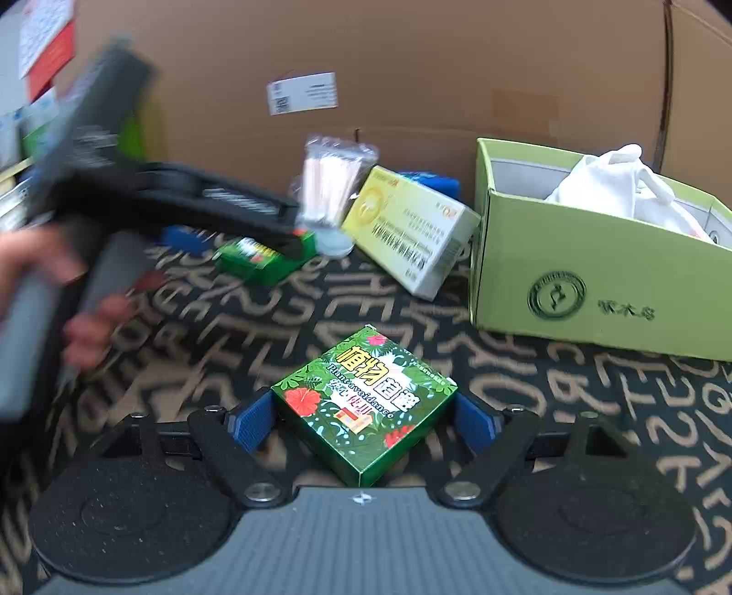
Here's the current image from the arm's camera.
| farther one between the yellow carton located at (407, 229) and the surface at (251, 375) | yellow carton located at (407, 229) |
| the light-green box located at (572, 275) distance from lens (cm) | 16 |
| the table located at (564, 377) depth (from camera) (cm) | 16 |
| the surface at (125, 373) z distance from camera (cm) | 18 |
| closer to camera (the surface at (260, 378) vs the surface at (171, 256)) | surface at (260, 378) |
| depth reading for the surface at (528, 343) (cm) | 19 |
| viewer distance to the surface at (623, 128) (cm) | 23 |
